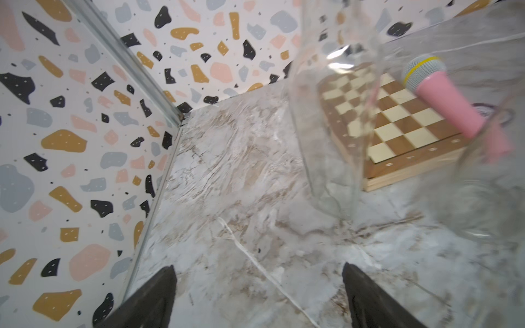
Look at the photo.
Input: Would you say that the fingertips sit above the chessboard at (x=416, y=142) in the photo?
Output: no
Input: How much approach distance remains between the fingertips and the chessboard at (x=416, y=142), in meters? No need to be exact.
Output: ~0.16 meters
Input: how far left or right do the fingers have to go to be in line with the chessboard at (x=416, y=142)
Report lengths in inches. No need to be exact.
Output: 8 inches to the right
